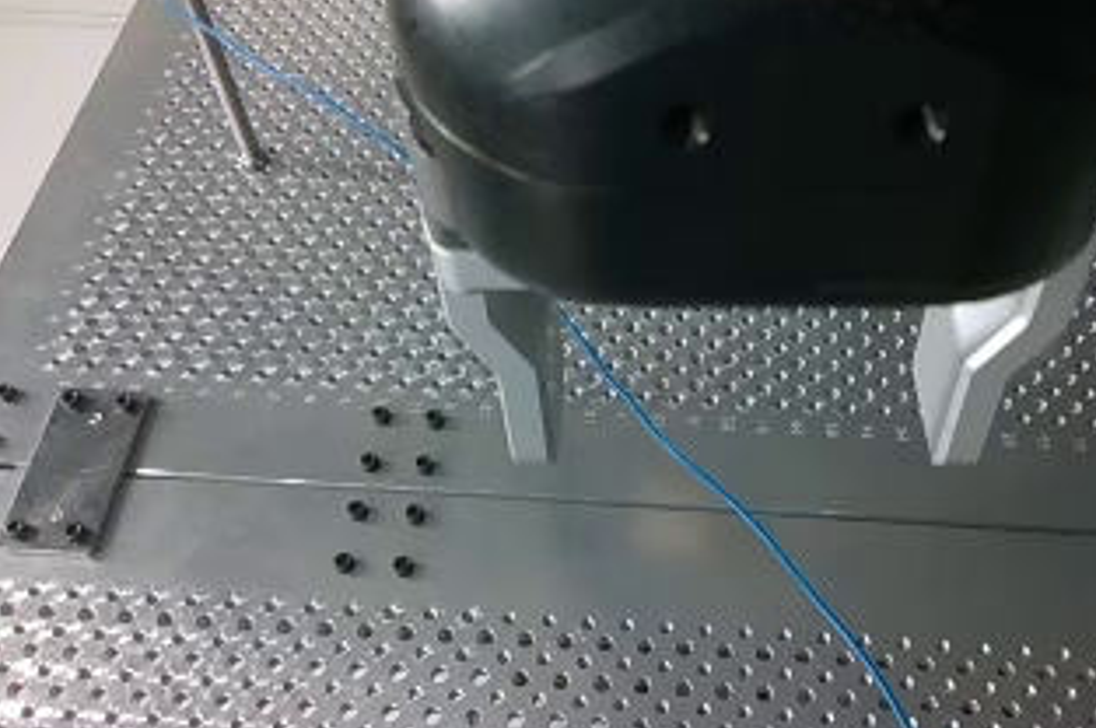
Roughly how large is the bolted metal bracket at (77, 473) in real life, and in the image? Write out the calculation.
Physical span ≈ 9.5 cm
Edges: (44, 552), (111, 394)
Span in the image = √((111 − 44)² + (552 − 394)²) = 172 px
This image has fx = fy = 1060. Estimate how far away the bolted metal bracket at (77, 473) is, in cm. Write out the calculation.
Depth = focal length × physical span ÷ span in the image = 1060 × 9.5 ÷ 172 = 58.5 cm
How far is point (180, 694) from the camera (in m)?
0.512
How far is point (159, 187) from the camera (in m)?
0.695
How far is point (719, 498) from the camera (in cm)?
58.1
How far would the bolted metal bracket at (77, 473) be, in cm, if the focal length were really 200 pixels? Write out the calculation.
Depth = focal length × physical span ÷ span in the image = 200 × 9.5 ÷ 172 = 11.0 cm
